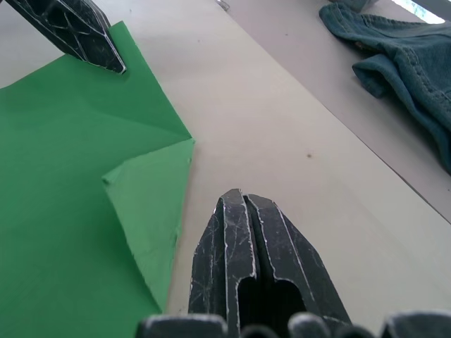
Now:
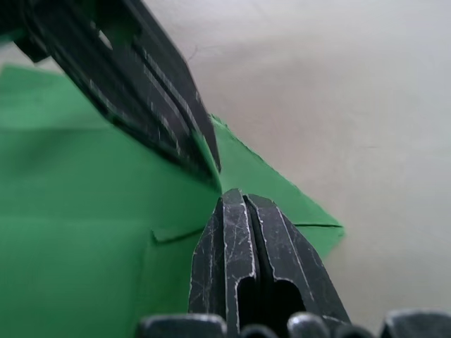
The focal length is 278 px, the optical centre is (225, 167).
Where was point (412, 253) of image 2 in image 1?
hidden
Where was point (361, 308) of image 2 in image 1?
hidden
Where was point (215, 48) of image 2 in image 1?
hidden
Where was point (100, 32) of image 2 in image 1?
out of view
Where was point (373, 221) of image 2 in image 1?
hidden
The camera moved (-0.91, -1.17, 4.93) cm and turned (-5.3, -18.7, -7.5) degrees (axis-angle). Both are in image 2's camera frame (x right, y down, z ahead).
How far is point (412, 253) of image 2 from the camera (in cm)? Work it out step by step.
Match in image 1: hidden, so can't triangulate
Estimated depth ≈ 10.5 cm
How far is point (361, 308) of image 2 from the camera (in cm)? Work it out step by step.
Match in image 1: hidden, so can't triangulate
Estimated depth ≈ 9.3 cm
